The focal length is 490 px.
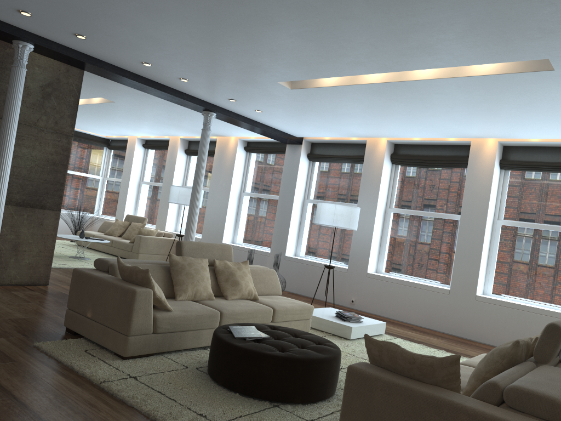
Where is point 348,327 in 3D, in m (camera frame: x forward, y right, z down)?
(5.87, 0.82, 1.41)

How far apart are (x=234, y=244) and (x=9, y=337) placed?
6.87 m

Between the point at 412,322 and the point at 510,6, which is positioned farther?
the point at 412,322

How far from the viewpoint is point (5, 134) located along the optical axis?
18.3 feet

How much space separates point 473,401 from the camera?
90.0 inches

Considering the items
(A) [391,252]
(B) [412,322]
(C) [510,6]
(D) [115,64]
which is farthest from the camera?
(A) [391,252]

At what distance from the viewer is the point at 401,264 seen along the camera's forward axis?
837 cm

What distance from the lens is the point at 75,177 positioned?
1393 cm

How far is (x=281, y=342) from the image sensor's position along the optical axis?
3.76 meters

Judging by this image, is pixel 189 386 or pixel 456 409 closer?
pixel 456 409

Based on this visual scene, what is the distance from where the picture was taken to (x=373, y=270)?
8.58 metres

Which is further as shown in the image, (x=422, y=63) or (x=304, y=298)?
(x=304, y=298)

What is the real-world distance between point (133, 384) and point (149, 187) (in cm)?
1027

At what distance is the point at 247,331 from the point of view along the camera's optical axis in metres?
3.90

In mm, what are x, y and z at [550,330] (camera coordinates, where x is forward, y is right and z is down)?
(2900, 1614, 718)

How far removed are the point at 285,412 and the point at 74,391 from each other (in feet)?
4.56

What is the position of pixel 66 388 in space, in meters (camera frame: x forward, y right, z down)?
(3.18, -1.40, 1.16)

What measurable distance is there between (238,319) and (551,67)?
12.2ft

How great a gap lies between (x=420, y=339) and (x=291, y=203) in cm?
386

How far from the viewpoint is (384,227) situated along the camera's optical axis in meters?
8.65

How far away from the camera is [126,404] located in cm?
307

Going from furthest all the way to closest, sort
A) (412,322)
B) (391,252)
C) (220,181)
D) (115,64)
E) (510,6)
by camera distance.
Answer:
(220,181)
(391,252)
(412,322)
(115,64)
(510,6)

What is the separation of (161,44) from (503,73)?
3499 mm
